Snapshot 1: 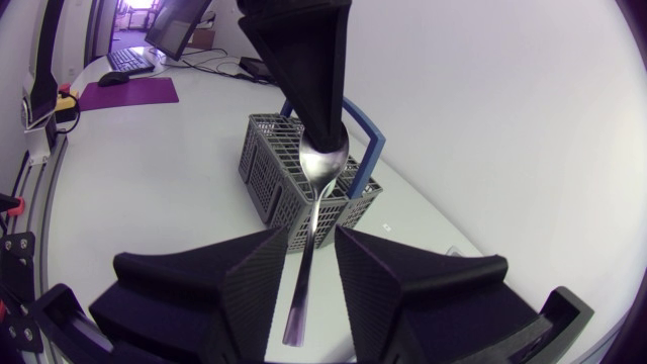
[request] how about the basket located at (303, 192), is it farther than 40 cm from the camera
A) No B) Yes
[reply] A
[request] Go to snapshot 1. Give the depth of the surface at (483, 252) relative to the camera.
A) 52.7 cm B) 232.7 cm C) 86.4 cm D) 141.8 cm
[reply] A
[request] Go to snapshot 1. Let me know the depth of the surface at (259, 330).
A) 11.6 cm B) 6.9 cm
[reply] B
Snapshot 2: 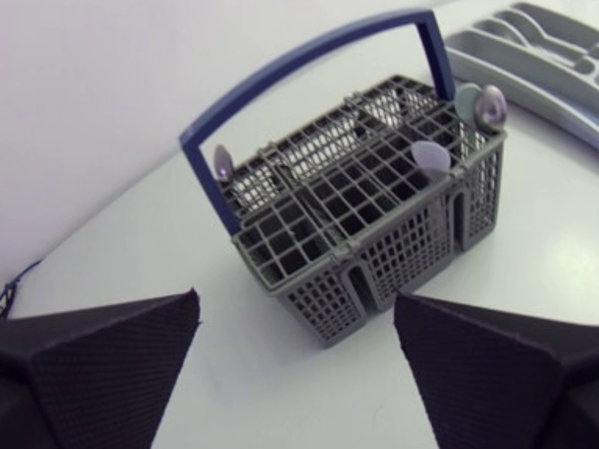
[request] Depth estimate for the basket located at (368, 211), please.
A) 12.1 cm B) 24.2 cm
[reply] B
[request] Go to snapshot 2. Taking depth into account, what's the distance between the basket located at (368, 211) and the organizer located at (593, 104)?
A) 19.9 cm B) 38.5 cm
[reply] B
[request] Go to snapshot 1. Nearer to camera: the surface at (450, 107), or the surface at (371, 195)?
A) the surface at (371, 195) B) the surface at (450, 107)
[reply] A
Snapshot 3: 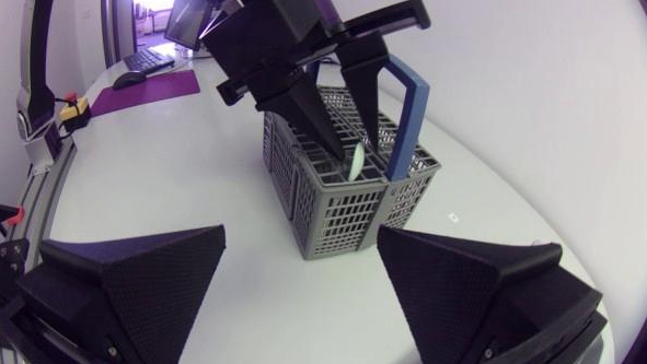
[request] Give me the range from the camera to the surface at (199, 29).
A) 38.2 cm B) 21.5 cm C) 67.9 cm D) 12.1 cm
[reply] C
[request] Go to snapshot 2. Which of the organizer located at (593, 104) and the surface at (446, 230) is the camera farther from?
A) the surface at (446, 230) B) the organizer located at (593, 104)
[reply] B
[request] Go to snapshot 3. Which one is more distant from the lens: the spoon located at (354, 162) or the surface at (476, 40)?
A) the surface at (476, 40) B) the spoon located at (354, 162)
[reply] A
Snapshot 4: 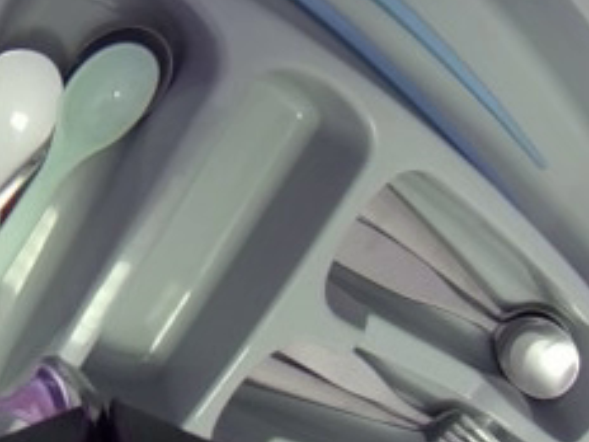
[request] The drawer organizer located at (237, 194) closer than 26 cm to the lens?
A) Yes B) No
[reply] A
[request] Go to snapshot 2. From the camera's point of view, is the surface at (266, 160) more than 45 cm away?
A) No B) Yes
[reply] A
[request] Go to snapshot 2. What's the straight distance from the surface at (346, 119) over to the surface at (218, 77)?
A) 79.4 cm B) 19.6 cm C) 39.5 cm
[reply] C
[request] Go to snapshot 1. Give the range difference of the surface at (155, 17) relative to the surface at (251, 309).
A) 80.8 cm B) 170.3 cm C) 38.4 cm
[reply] A
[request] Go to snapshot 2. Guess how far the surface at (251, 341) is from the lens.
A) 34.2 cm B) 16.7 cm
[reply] A
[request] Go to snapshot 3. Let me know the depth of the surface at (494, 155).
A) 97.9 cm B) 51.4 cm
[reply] B
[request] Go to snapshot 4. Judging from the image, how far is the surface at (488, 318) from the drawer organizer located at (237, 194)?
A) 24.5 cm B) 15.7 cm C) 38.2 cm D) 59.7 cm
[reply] B
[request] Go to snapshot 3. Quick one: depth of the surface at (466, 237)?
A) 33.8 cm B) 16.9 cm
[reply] A
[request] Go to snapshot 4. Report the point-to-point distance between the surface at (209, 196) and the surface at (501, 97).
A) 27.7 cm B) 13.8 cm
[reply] B
